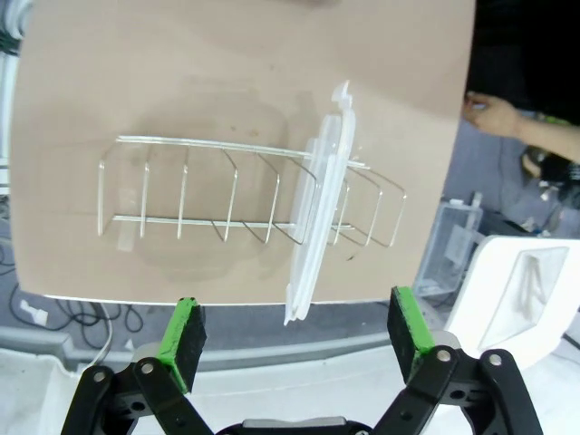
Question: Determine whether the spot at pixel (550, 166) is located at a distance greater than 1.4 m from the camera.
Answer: Yes

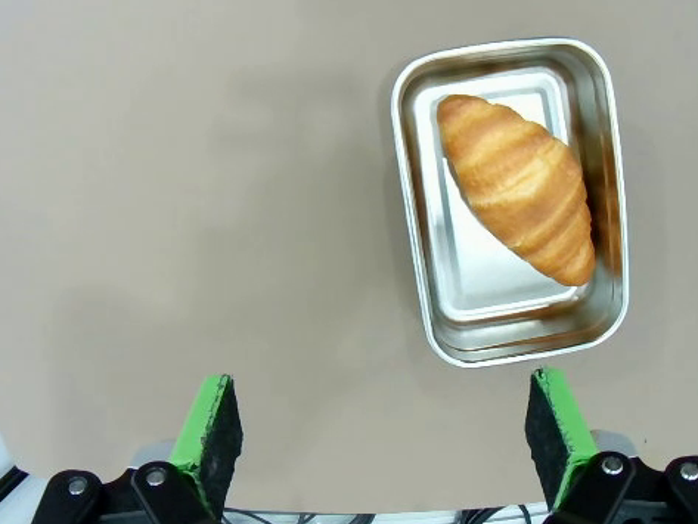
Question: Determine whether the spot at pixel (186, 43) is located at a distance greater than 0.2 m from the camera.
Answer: Yes

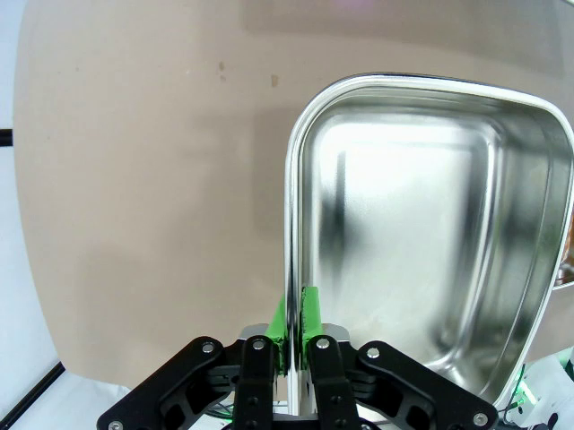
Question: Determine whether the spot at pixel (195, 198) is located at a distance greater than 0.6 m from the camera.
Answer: No

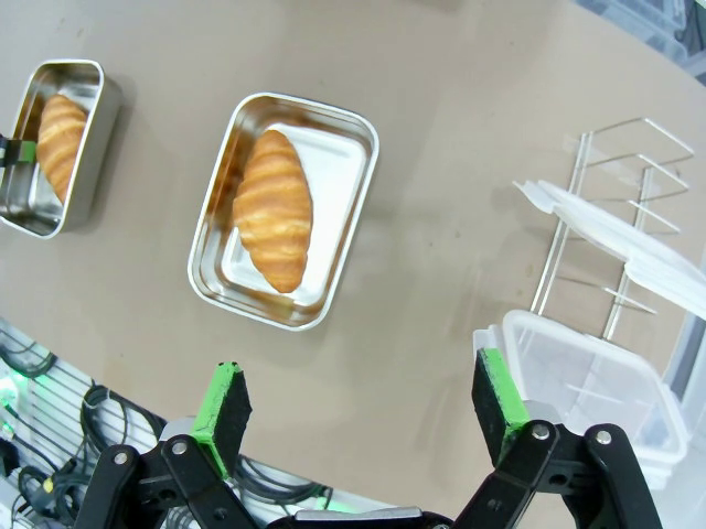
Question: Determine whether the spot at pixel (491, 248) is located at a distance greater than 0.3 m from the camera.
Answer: Yes

